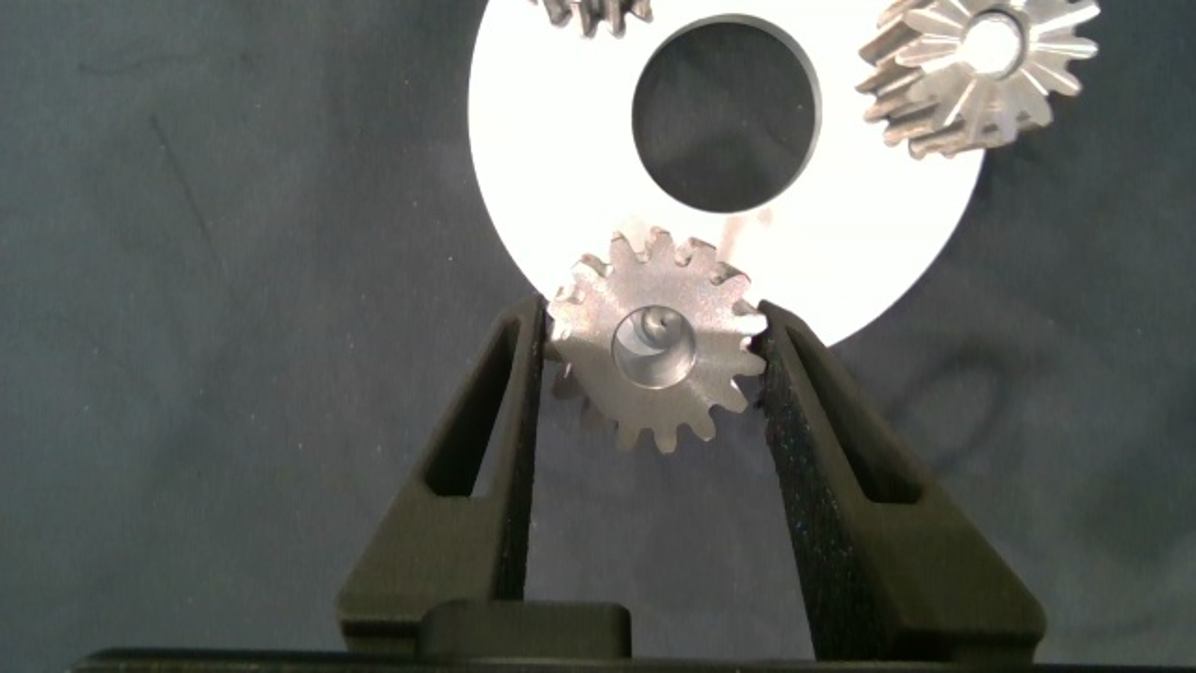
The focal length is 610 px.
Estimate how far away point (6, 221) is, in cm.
17.8
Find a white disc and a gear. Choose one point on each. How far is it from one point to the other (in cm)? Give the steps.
White disc: pixel (841, 242), depth: about 16.8 cm
Gear: pixel (968, 57), depth: about 12.8 cm
Difference in the image plane: about 3.5 cm
Depth difference = 16.8 - 12.8 = 4.0 cm
Straight-line distance = sqrt(difference in the image plane^2 + depth difference^2) = sqrt(3.5^2 + 4.0^2) = 5.3 cm
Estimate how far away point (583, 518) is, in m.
0.19
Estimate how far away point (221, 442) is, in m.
0.19
